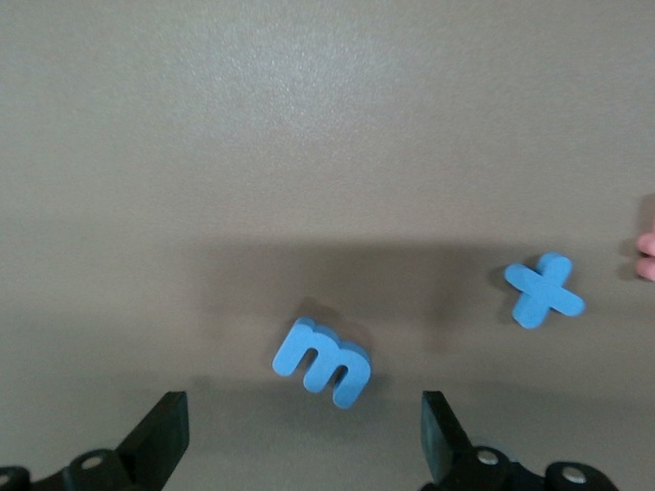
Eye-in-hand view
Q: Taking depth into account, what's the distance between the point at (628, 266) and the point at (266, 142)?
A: 0.143 m
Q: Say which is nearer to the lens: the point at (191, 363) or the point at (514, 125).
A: the point at (514, 125)
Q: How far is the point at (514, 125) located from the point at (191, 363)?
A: 0.155 m
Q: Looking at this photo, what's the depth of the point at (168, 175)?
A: 0.150 m
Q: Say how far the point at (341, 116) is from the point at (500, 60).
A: 0.059 m
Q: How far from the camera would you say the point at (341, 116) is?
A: 0.143 m
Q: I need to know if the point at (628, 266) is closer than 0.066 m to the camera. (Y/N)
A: N
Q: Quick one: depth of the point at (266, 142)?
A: 0.146 m
